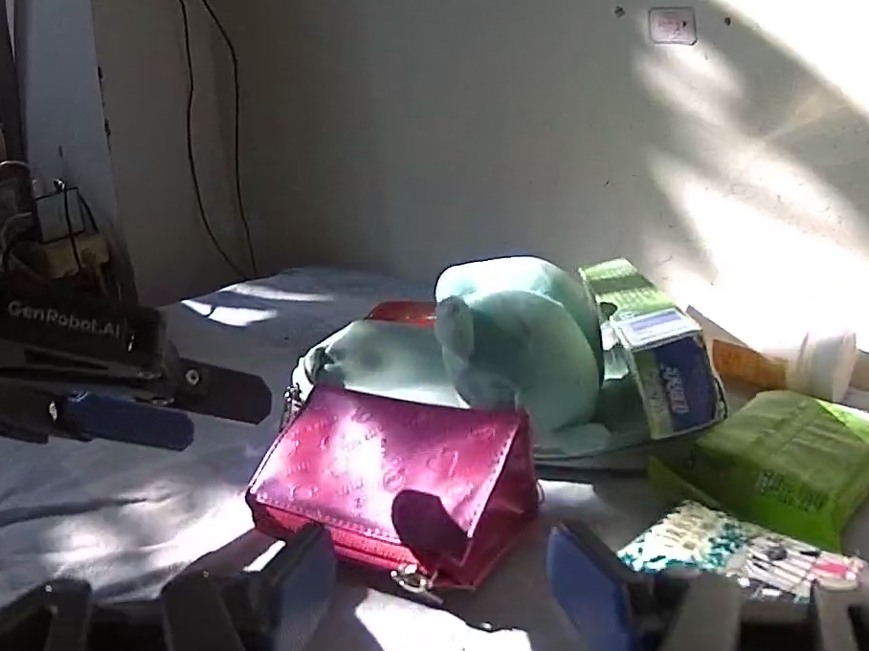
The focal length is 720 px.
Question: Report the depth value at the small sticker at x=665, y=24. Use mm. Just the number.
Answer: 391

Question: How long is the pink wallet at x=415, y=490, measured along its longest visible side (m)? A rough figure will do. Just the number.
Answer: 0.11

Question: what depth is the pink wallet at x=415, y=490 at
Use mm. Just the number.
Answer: 244

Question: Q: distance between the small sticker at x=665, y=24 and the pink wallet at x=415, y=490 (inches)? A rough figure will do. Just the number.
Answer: 13

